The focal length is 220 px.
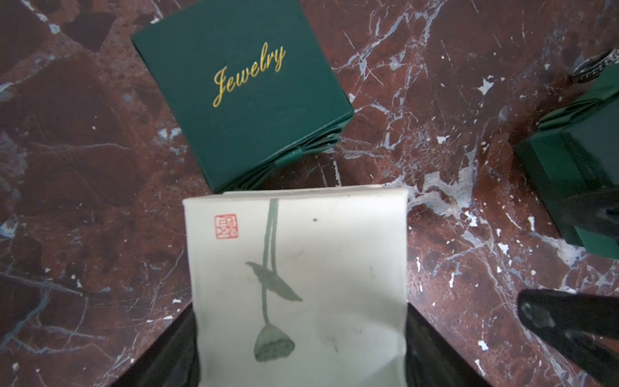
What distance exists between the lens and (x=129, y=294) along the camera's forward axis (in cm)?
13.9

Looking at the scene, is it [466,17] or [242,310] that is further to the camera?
[466,17]

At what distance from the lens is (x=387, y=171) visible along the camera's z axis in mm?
153

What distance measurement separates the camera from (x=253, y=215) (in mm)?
83

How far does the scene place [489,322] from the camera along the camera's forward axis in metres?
0.158

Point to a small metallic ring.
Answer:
(596,65)

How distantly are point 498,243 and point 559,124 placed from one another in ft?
0.263

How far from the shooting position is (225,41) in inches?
4.34

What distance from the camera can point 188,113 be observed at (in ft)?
0.356

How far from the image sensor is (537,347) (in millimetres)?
161

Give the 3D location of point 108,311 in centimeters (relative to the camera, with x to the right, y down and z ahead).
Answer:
(-12.7, 7.1, 13.8)

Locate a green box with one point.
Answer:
[583, 157]

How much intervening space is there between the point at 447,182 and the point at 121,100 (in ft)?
0.742

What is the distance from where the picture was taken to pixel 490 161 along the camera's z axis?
0.159 meters

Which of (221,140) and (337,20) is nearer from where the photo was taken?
(221,140)

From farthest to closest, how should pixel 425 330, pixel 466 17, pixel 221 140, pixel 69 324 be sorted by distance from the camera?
1. pixel 466 17
2. pixel 69 324
3. pixel 221 140
4. pixel 425 330

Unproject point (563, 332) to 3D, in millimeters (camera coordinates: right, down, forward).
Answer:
(94, 48, 79)

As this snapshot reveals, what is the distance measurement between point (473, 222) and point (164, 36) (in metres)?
0.219

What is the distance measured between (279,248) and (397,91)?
134mm
